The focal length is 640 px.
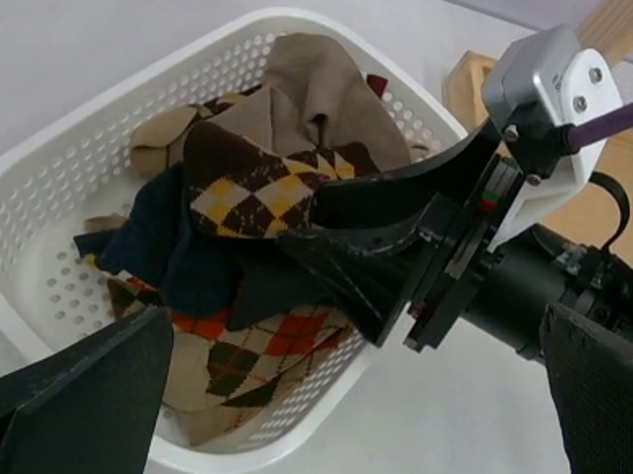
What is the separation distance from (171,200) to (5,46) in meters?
0.237

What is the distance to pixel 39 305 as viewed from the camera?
16.46 inches

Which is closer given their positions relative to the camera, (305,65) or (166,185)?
(166,185)

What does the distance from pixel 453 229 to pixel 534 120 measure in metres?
0.055

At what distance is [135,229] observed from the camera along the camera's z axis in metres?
0.390

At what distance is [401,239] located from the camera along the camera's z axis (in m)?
0.264

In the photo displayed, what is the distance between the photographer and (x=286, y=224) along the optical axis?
34.6 cm

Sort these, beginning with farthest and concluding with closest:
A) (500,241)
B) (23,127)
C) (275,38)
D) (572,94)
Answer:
(275,38) > (23,127) > (500,241) > (572,94)

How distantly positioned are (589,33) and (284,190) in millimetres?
285

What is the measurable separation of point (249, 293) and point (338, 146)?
15.8cm

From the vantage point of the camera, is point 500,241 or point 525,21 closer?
point 500,241

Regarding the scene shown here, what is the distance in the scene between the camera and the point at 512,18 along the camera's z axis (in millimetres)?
818

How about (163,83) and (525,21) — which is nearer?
(163,83)

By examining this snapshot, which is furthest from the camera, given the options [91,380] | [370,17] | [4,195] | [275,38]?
[370,17]

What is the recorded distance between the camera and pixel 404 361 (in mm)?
493

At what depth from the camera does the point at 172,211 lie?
0.393 m

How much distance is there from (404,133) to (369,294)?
0.853ft

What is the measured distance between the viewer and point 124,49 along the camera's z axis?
0.553 meters

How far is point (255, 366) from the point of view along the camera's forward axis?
0.420 m

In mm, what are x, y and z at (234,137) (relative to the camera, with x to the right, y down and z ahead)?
(-48, -59, 379)

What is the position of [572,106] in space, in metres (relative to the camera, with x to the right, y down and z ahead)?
(0.089, -0.045, 0.216)

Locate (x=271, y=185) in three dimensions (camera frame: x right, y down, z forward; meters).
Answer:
(-0.025, -0.029, 0.357)

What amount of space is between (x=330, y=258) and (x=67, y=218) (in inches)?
8.72
